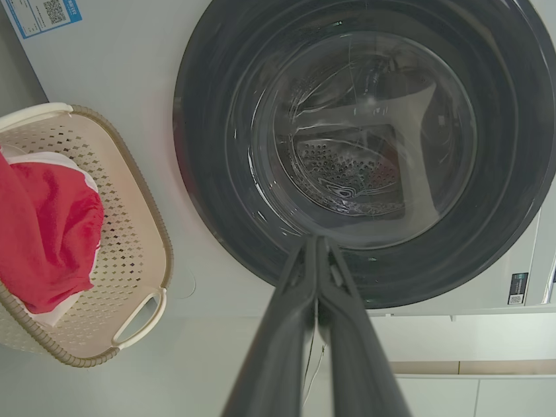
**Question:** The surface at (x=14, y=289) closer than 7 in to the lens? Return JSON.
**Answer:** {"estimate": false}

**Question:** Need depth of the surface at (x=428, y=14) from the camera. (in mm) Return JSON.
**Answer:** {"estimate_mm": 335}

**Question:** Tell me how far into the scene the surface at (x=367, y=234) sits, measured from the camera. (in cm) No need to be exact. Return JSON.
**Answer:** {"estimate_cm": 50}

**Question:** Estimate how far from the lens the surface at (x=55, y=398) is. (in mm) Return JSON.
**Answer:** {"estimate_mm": 487}

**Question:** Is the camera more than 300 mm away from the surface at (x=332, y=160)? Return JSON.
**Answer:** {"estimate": true}

